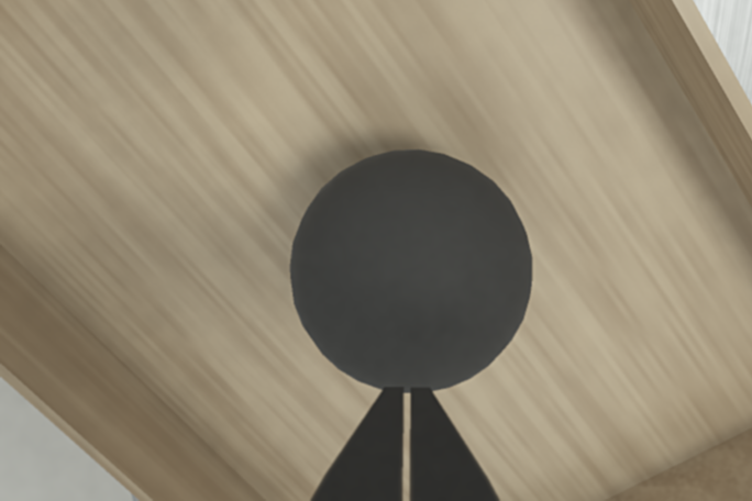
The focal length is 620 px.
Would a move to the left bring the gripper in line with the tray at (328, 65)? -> Yep.
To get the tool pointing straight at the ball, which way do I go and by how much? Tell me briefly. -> Shift 0.001 m to the right and 0.004 m up.
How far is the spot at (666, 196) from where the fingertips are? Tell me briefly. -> I estimate 0.129 m.
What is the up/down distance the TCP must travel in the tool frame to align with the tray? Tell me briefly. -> Go 0.040 m up.
